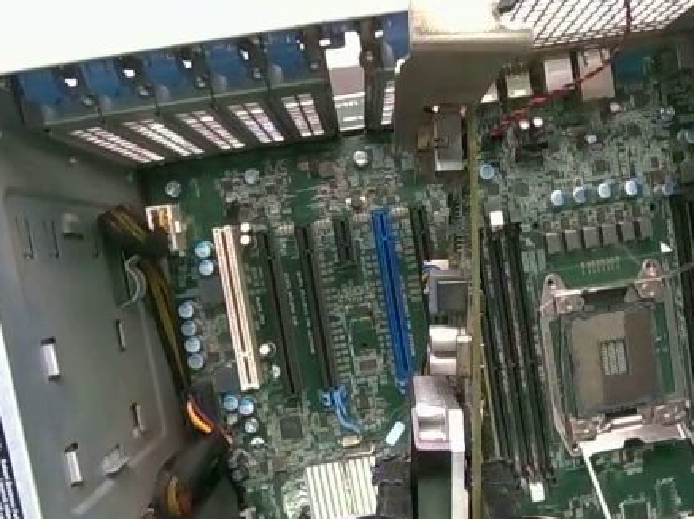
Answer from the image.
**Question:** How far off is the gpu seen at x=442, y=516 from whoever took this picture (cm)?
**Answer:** about 12.6 cm

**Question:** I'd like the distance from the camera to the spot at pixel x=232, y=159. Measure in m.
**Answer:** about 0.339 m

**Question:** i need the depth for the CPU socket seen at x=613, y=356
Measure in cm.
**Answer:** about 33.1 cm

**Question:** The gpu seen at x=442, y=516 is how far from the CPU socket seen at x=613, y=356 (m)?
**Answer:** about 0.241 m

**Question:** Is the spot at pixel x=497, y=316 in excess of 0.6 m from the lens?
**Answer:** no

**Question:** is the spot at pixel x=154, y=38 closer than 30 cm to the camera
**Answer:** yes

